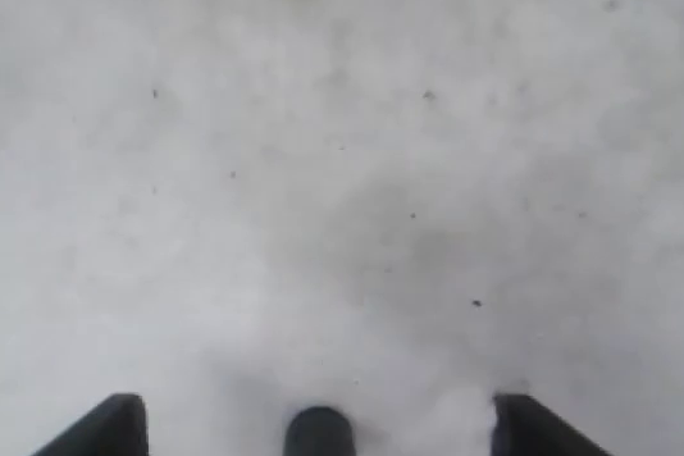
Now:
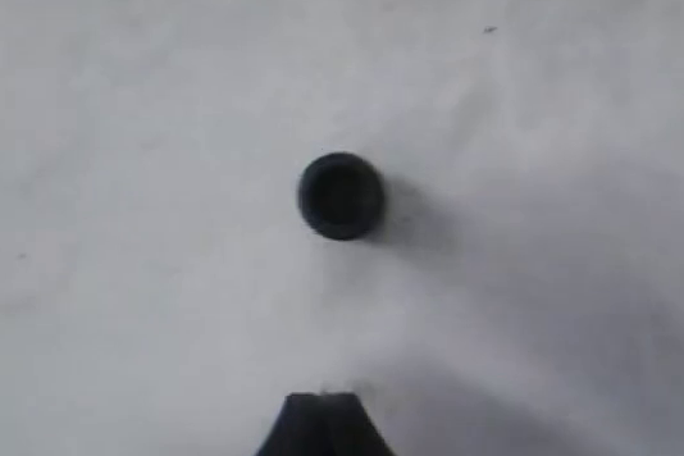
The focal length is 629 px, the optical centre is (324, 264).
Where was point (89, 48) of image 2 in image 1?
[64, 263]
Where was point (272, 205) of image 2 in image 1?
[240, 438]
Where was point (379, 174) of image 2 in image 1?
[350, 420]
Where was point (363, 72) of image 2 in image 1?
[344, 322]
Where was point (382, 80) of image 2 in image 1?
[362, 332]
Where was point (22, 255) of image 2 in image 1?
out of view
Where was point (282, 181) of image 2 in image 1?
[253, 416]
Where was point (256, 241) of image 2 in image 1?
out of view
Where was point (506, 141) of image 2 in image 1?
[473, 403]
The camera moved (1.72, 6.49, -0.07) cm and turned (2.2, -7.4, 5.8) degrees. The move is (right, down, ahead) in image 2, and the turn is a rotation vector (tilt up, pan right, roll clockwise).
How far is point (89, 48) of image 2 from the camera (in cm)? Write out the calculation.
In image 1: (64, 263)
Lens distortion: small
Corrected for the turn = (64, 263) rotated by (-2.2, 7.4, -5.8) degrees = (157, 308)
Shift in y = 308 − 48 = 260 px
Pixels from centre = 308 − 264 = 44 px
Depth = (focal length × move down − pixels from centre × move ahead) ÷ shift = (629 × 6.49 − 44 × (-0.07)) ÷ 260 = (4082.21 − (-3.08)) ÷ 260 = 4085.29 ÷ 260 = 15.7 cm
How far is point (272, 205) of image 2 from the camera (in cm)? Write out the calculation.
In image 1: (240, 438)
Lens distortion: small
Corrected for the turn = (240, 438) rotated by (-2.2, 7.4, -5.8) degrees = (340, 467)
Shift in y = 467 − 205 = 262 px
Pixels from centre = 467 − 264 = 203 px
Depth = (focal length × move down − pixels from centre × move ahead) ÷ shift = (629 × 6.49 − 203 × (-0.07)) ÷ 262 = (4082.21 − (-14.21)) ÷ 262 = 4096.42 ÷ 262 = 15.6 cm
